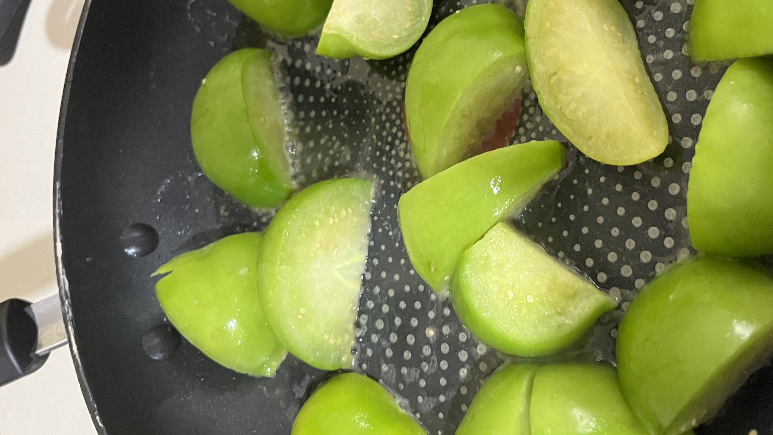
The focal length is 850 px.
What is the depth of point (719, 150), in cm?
23.1
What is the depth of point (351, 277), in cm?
31.7
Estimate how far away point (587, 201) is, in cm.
28.3
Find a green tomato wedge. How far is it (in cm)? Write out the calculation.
Location: (701, 339)
Opposite edges: (628, 402), (771, 277)
Span in pixels = sqrt((771 - 628)^2 + (402 - 277)^2) = 190 px
Real span: about 5.2 cm
Distance = focal length * real span / span in pixels = 850 * 5.2 / 190 = 23.3 cm
